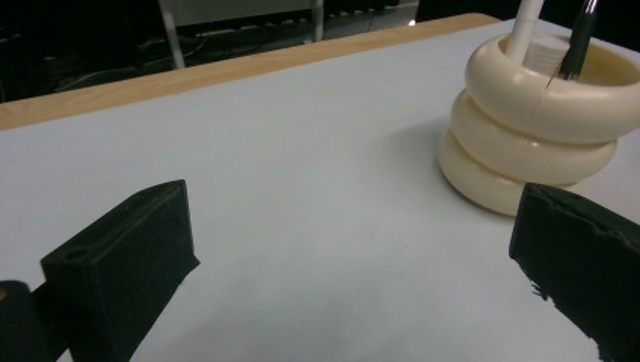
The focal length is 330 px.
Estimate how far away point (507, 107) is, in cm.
18.8
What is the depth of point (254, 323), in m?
0.174
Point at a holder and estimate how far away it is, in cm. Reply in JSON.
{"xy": [538, 127], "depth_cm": 18.2}
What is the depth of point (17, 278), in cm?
18.7
